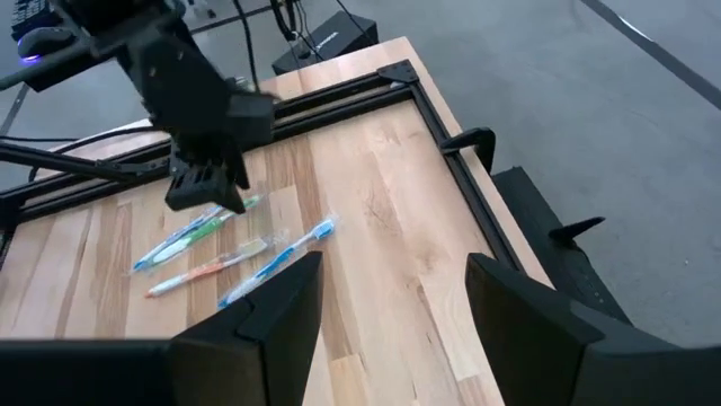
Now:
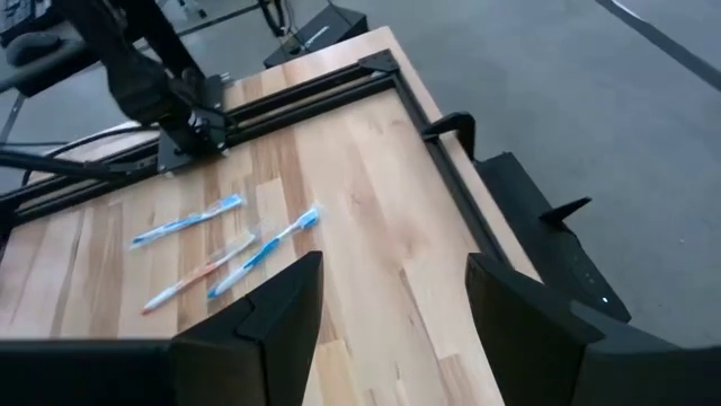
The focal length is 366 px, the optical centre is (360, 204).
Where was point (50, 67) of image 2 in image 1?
[62, 62]
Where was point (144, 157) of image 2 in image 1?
[155, 158]
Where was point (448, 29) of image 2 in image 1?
[457, 40]
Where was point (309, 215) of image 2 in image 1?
[324, 226]
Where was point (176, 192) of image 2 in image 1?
hidden
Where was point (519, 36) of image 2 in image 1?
[528, 50]
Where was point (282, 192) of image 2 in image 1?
[296, 200]
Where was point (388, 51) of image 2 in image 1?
[407, 61]
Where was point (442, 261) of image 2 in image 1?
[460, 278]
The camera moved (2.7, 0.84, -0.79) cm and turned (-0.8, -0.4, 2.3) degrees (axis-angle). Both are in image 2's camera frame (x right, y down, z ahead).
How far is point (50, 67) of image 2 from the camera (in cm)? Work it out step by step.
In image 1: (62, 62)
Lens distortion: small
Without the rotation = (62, 62) rotated by (0.8, 0.4, -2.3) degrees = (59, 69)
Parallax in x = 59 - 50 = 9 px, too small to triangulate
Depth: about 81.9 cm
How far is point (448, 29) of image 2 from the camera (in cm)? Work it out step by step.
In image 1: (457, 40)
Lens distortion: small
Without the rotation = (457, 40) rotated by (0.8, 0.4, -2.3) degrees = (454, 30)
Parallax in x = 454 - 448 = 6 px, too small to triangulate
Depth: about 208.3 cm
